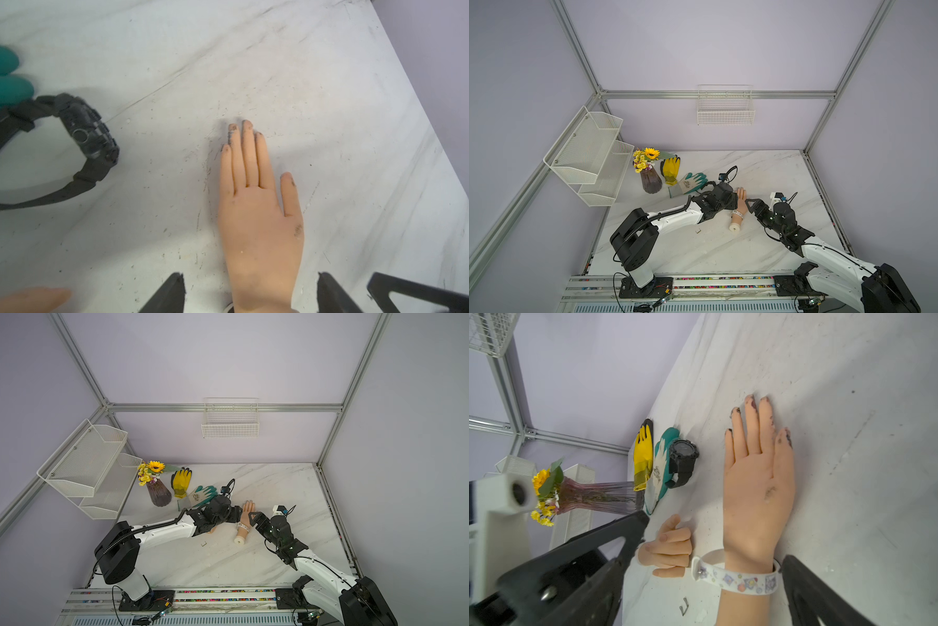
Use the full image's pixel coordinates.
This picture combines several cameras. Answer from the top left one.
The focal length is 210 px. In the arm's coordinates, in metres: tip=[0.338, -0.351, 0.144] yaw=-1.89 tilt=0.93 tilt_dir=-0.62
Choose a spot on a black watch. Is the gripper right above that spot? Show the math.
Black watch: pixel (85, 134)
Spot straight below the gripper: (205, 273)
Error right in the image ≈ -0.103 m
Error up in the image ≈ 0.089 m
Image right, in the arm's axes = (cos(yaw), sin(yaw)) = (cos(-1.89), sin(-1.89)) = (-0.314, -0.949)
Image up, in the arm's axes = (-sin(yaw), cos(yaw)) = (0.949, -0.314)
Move = error right × image right + error up × image up = -0.103 × (-0.314, -0.949) + 0.089 × (0.949, -0.314) = (0.117, 0.070) m
Goal = tip + move = (0.338, -0.351) + (0.117, 0.070) = (0.455, -0.281) m
Distance to move = √(0.117² + 0.070²) = 0.136 m
Lined up (within 0.02 m)? 0.136 ≥ 0.02, so no
